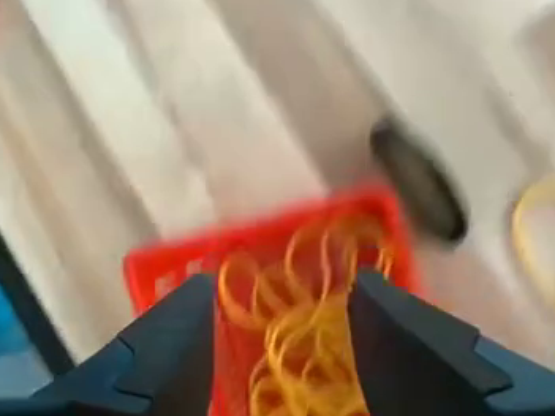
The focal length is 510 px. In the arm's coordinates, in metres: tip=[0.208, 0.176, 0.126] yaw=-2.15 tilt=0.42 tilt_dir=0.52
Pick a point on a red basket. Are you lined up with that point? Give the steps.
Red basket: at (160, 271)
Where the gripper would land: (368, 205)
Gap right in the image ≈ -0.085 m
Gap up in the image ≈ -0.031 m
Image right, in the arm's axes = (cos(yaw), sin(yaw)) = (cos(-2.15), sin(-2.15)) = (-0.547, -0.837)
Image up, in the arm's axes = (-sin(yaw), cos(yaw)) = (0.837, -0.547)
Move = gap right × image right + gap up × image up = -0.085 × (-0.547, -0.837) + (-0.031) × (0.837, -0.547) = (0.021, 0.088) m
Target = tip + move = (0.208, 0.176) + (0.021, 0.088) = (0.229, 0.264) m
Distance to move = √(0.021² + 0.088²) = 0.090 m
Lined up (within 0.02 m)? 0.090 ≥ 0.02, so no
